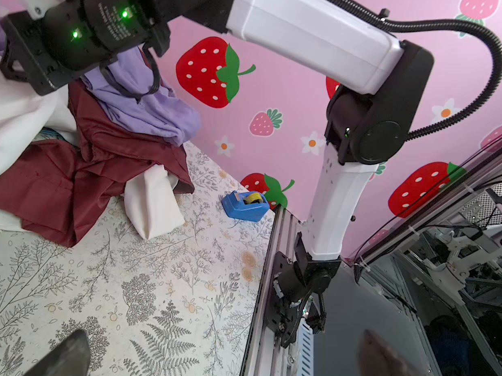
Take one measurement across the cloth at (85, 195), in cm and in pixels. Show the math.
True size: about 18.8 cm
Edge pixels: (56, 242), (127, 131)
Apparent size = sqrt((127 - 56)^2 + (242 - 131)^2) = 132 px
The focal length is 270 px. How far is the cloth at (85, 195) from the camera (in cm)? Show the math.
Distance = focal length * true size / apparent size = 270 * 18.8 / 132 = 38.5 cm
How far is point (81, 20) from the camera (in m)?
0.221
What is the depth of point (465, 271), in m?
1.092
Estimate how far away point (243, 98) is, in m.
0.720
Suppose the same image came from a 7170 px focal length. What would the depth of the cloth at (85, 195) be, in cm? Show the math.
Distance = focal length * true size / apparent size = 7170 * 18.8 / 132 = 1021.2 cm
